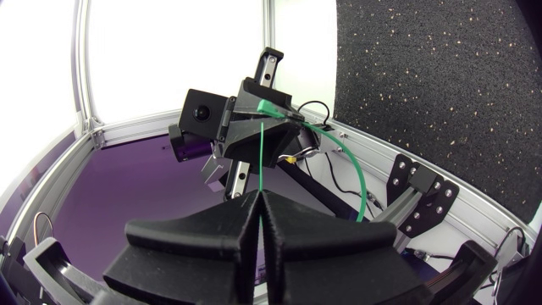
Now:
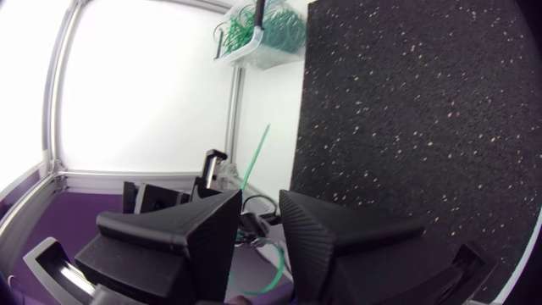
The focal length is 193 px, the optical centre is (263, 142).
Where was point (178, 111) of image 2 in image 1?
[213, 44]
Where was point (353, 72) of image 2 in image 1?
out of view
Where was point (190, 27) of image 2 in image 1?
out of view
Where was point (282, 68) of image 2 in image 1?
out of view
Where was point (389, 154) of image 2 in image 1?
[425, 52]
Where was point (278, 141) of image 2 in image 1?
[318, 56]
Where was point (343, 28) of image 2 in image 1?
out of view
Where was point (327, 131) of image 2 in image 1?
[366, 37]
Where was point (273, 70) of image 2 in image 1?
out of view
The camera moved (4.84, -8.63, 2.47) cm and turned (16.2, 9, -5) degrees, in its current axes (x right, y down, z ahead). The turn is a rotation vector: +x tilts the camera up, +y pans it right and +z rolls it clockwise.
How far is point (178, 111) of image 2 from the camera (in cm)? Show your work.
In image 1: (213, 44)
Lens distortion: too large to triangulate
Estimated depth ≈ 67.1 cm
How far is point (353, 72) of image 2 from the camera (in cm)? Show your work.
In image 1: out of view, so can't triangulate
Estimated depth ≈ 34.1 cm
